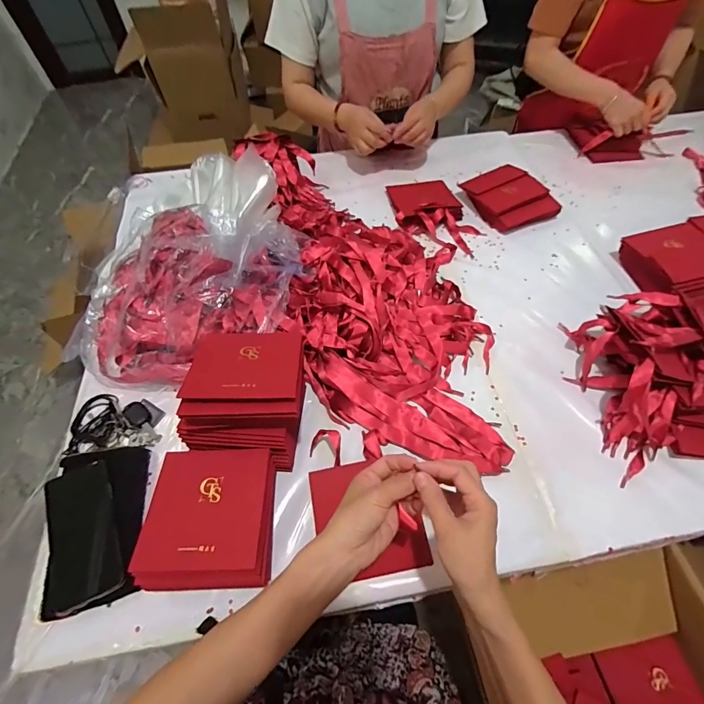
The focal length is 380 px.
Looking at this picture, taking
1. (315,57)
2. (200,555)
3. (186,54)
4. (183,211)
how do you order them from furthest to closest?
(186,54) > (315,57) > (183,211) > (200,555)

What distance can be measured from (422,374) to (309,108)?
0.781 meters

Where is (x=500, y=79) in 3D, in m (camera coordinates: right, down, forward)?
(0.755, -1.390, 1.914)

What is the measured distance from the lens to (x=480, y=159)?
3.032 feet

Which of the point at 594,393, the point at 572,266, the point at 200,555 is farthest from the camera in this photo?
the point at 572,266

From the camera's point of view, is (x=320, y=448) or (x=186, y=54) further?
(x=186, y=54)

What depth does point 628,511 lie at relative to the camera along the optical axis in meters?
0.497

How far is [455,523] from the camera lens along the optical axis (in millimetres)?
351

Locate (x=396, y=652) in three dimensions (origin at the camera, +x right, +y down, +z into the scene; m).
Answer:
(0.058, 0.397, 0.495)

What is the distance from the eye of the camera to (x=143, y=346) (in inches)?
23.49

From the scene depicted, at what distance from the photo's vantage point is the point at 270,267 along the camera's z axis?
642mm

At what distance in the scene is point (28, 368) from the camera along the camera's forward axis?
5.006 ft

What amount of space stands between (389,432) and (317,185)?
604 millimetres

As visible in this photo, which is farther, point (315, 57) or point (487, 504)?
point (315, 57)

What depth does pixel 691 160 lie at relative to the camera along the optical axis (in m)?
0.921

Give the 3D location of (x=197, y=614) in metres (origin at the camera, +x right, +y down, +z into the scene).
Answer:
(-0.187, 0.318, 0.455)

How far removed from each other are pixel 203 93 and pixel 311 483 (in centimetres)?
200.2

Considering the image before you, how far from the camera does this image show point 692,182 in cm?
88.0

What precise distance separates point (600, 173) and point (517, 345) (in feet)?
1.916

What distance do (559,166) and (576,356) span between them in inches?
22.23

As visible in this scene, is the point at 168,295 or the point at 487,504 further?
the point at 168,295

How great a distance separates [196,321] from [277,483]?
27.6 cm

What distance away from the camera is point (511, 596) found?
652 mm
